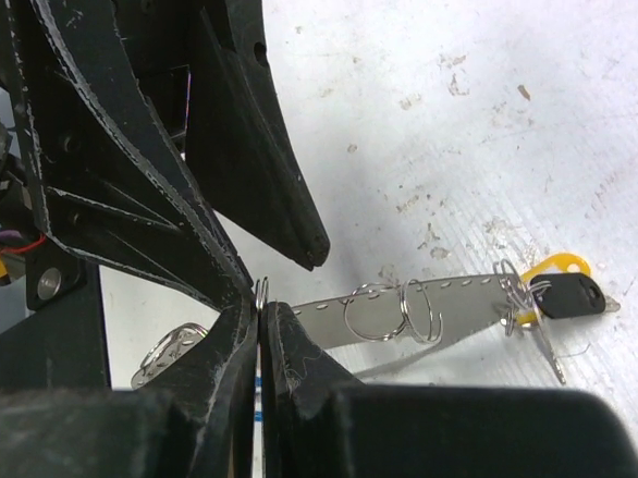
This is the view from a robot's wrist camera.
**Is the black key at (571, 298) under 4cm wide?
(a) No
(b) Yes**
b

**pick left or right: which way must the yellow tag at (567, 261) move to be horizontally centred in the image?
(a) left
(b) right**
a

